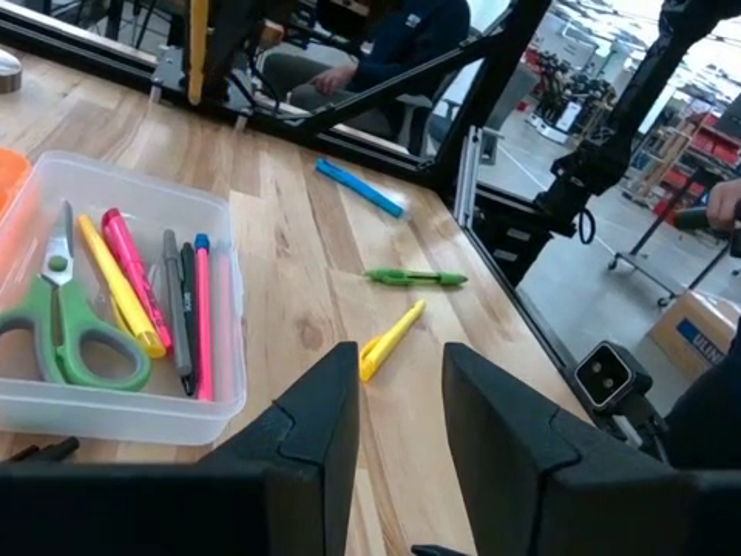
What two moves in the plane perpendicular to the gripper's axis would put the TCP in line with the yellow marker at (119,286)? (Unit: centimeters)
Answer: 15.7 centimeters to the left / 5.0 centimeters down
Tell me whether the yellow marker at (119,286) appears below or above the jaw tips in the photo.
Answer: above
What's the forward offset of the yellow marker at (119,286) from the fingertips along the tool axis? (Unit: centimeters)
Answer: 18.6 centimeters
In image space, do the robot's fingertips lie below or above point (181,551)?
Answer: above
